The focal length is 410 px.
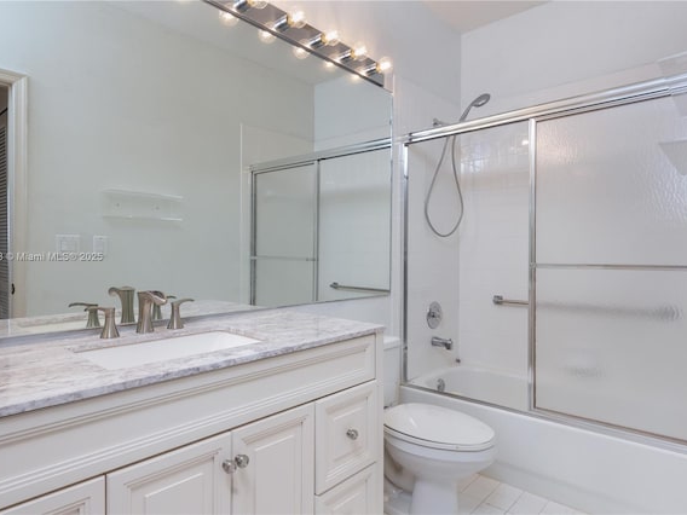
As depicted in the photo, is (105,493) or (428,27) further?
(428,27)

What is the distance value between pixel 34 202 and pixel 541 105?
196 cm

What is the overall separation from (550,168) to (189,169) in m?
2.00

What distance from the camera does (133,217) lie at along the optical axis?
4.22 feet

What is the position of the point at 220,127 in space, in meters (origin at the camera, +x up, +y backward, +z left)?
(0.48, -1.51, 0.46)

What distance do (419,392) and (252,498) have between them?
142 centimetres

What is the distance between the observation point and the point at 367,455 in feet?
4.19

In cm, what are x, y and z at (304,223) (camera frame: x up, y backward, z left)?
(16, -189, 18)

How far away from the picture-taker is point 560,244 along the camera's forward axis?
235 centimetres

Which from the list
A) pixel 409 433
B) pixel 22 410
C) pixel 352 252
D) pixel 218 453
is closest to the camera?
pixel 22 410

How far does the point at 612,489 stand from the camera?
1.68 m

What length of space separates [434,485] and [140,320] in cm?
130

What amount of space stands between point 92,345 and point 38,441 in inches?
17.2

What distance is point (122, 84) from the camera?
1.26 meters

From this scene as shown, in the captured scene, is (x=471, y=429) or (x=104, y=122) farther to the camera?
(x=471, y=429)

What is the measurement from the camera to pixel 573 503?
70.8 inches

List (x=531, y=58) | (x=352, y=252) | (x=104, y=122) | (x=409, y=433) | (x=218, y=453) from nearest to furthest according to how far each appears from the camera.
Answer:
(x=218, y=453) → (x=104, y=122) → (x=409, y=433) → (x=352, y=252) → (x=531, y=58)

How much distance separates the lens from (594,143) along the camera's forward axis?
2270 mm

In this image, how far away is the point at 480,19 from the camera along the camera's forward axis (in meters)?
2.60

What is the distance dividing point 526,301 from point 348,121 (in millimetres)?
1520

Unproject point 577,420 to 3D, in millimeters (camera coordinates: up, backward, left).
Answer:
(-712, -1802, -1022)

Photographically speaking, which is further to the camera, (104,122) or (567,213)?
(567,213)

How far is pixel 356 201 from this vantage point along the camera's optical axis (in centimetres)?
213
